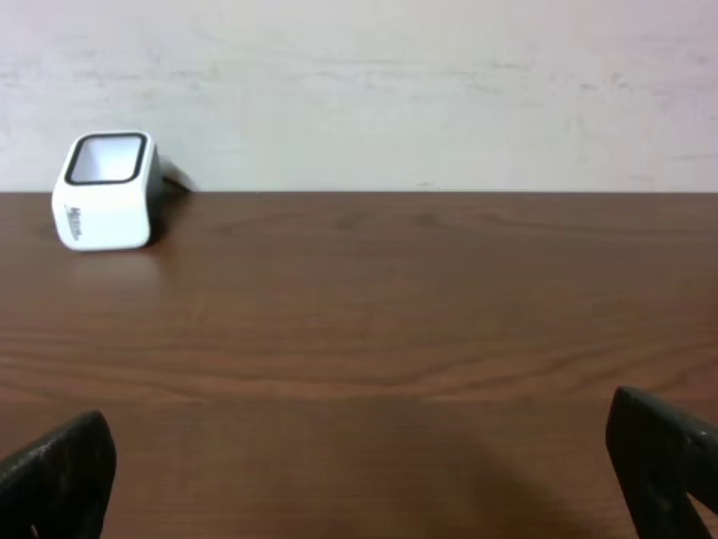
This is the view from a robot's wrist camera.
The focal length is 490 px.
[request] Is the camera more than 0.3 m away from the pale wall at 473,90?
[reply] Yes
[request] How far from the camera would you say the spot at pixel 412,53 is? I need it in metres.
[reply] 0.529 m
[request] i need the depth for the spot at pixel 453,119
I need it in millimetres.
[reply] 566 mm
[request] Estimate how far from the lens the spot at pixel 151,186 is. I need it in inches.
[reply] 19.5 in
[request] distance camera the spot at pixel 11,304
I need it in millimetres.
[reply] 401 mm
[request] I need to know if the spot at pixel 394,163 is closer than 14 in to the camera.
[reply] No
